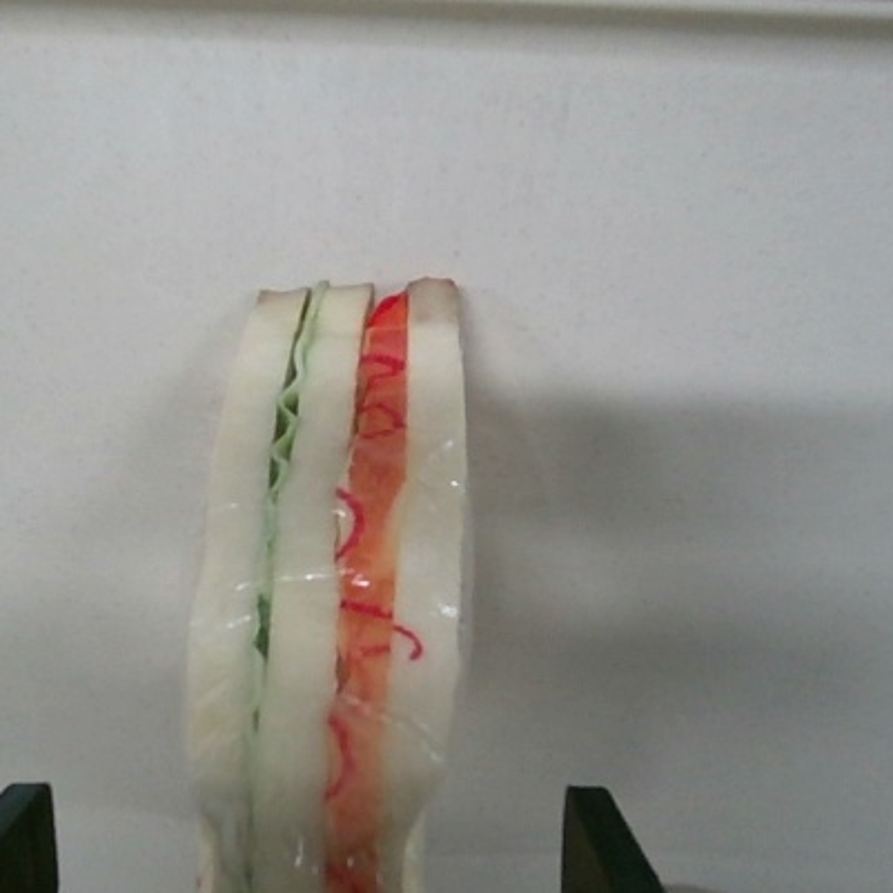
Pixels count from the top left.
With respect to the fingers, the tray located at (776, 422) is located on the right.
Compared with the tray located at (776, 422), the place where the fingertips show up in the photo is lower.
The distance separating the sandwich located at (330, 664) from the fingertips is 3 centimetres.
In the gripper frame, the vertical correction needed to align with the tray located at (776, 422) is 7 centimetres up.
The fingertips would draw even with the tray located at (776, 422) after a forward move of 5 centimetres.
